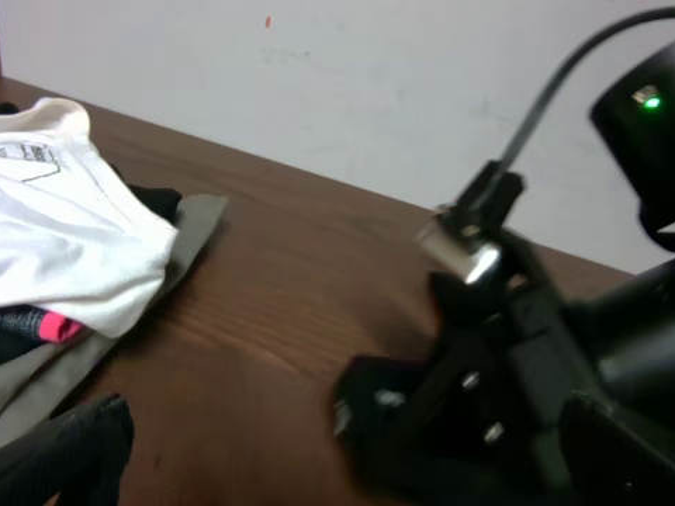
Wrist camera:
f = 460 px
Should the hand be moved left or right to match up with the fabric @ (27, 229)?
left

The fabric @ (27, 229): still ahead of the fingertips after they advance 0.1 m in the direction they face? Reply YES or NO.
YES

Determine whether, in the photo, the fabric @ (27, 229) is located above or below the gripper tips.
above

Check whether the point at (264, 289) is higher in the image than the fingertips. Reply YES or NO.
YES

